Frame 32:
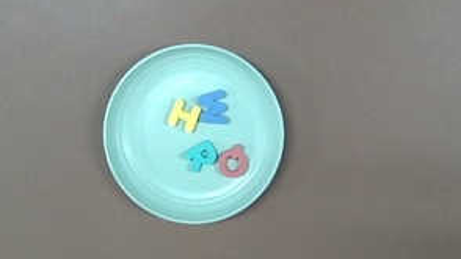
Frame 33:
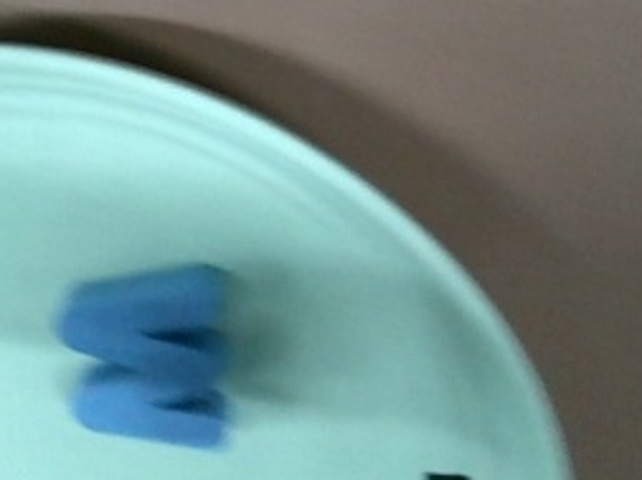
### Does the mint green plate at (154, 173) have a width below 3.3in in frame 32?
nope

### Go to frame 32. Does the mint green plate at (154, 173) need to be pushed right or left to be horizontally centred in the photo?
right

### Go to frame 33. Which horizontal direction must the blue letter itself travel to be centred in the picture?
right

